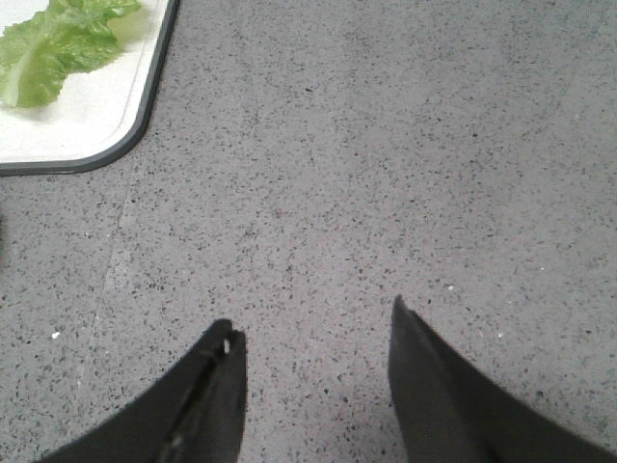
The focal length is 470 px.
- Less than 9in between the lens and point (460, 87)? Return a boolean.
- False
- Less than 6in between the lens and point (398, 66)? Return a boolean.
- False
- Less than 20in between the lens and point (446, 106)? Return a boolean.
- True
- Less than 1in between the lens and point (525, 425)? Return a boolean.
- False
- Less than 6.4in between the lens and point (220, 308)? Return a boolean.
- False
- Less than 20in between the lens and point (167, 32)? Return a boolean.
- True
